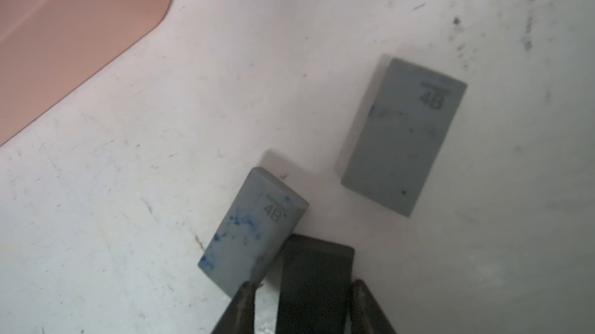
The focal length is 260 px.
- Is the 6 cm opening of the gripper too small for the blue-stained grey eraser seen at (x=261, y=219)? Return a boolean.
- false
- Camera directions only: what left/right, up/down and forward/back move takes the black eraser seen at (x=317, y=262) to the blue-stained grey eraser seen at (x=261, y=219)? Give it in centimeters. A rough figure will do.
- 2 cm left, 1 cm up and 1 cm forward
